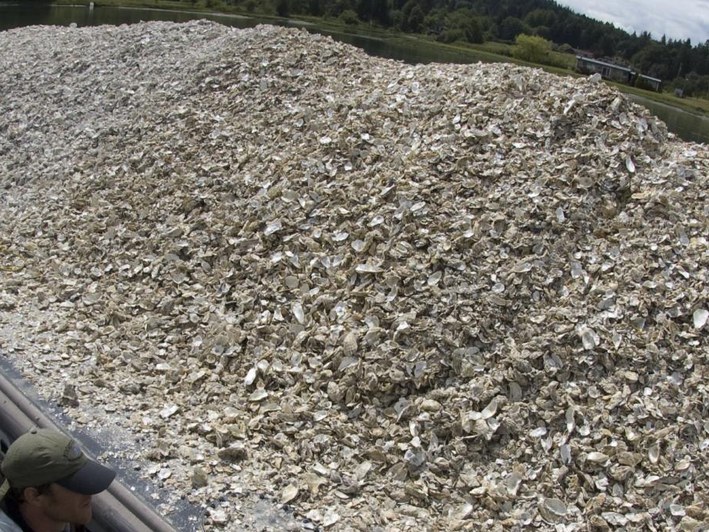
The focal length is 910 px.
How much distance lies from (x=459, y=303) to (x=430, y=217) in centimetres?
125

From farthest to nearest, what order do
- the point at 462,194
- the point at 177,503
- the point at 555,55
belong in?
the point at 555,55, the point at 462,194, the point at 177,503

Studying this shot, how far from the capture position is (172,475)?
7356 mm

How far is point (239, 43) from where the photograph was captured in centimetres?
1459

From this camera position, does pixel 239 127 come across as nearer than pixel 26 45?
Yes

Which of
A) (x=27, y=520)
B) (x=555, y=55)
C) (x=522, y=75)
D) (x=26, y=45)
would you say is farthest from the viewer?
(x=555, y=55)

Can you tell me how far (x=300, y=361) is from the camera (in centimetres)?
842

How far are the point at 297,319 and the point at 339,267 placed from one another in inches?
28.5

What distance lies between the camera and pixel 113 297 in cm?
1007

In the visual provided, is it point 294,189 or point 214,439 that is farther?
point 294,189

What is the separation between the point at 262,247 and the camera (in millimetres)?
9794

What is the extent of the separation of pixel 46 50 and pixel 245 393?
12.3 meters

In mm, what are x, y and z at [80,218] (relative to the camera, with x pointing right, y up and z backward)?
(-3569, 593, -11812)

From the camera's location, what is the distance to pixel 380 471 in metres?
7.41

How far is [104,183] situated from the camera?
40.5 feet

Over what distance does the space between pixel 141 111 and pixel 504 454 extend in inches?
341

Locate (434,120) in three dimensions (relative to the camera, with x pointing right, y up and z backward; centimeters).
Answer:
(92, 166, -1078)

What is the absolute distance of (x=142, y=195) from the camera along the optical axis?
11.6 m

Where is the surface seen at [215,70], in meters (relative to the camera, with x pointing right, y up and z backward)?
(-2.11, 2.92, -14.00)

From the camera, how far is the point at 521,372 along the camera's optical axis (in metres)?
7.79

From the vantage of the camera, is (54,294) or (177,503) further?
(54,294)

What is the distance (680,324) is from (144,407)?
16.2 feet

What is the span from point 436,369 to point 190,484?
2.34 m
